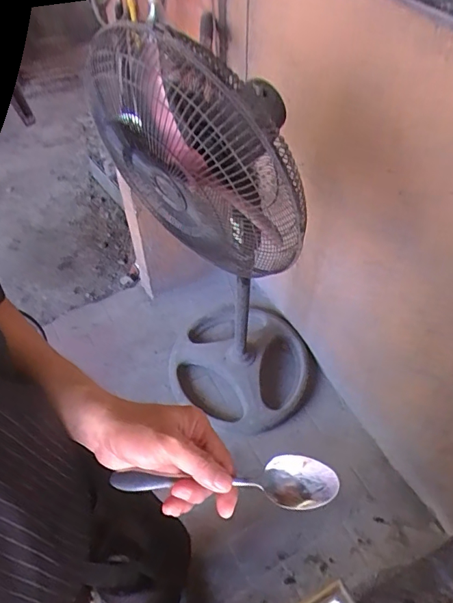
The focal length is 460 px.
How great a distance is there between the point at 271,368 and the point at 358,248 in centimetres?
61.9

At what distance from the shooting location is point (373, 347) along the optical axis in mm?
1243

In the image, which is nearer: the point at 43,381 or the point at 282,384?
the point at 43,381

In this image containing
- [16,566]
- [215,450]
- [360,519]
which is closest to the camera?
[16,566]

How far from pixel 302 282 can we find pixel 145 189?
66.7 cm

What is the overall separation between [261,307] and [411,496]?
0.788m

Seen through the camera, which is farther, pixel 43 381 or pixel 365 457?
pixel 365 457

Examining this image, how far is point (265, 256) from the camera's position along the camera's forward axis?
844 millimetres

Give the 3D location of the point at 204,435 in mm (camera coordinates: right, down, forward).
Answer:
(-20, 120, 410)

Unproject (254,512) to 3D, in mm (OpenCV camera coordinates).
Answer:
(81, 618, 1336)

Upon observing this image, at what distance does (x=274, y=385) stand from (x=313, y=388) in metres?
0.138

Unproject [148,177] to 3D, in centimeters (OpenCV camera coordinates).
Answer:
(-13.6, -21.5, 79.0)

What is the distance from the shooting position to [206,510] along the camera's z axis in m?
1.327

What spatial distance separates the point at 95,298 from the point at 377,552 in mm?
1286

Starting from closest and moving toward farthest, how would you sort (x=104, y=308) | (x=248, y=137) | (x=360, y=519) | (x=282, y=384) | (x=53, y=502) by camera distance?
(x=53, y=502), (x=248, y=137), (x=360, y=519), (x=282, y=384), (x=104, y=308)

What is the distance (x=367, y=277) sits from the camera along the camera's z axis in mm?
1140

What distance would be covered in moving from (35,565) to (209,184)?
518 mm

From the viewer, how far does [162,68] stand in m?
0.602

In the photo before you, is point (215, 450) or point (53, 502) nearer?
point (53, 502)

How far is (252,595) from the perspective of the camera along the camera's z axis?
3.906 ft

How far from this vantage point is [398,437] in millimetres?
1323

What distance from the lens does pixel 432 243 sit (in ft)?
3.046

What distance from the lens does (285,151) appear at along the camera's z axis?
0.624 metres
